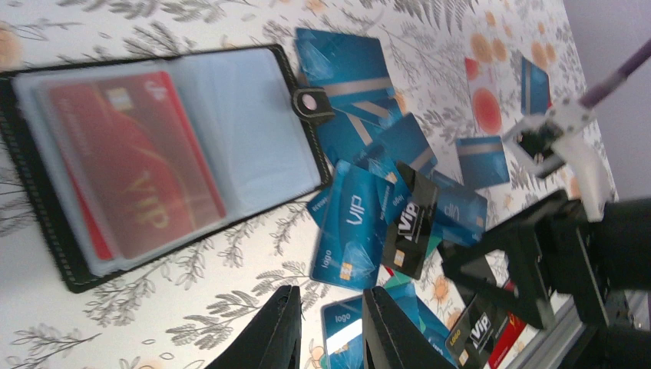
If I push the card holder seen at [209, 98] from its left side, will it move toward the centre or away from the centre of the photo?
=> Toward the centre.
If the camera image were mistakenly flipped horizontally, would the blue card seen at [480, 150] appear to the right or left of the gripper?
=> Left.
Would you agree or disagree with calling it a mistake to say the blue card seen at [480, 150] is right of the gripper from the camera's view?
=> Disagree.
